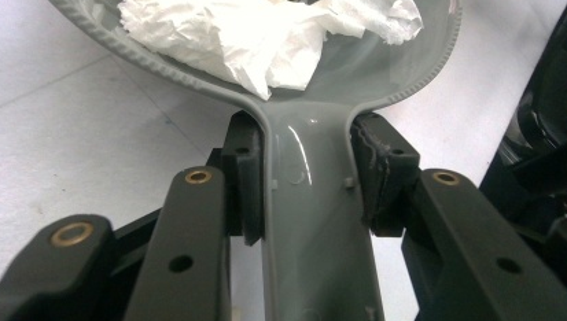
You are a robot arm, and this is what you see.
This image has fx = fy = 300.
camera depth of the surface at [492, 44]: 0.271 m.
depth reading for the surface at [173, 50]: 0.099 m.
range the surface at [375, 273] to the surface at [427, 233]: 0.019 m.
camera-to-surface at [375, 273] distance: 0.082 m.
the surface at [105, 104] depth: 0.134 m.
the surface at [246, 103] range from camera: 0.094 m.
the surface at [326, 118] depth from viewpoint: 0.101 m.
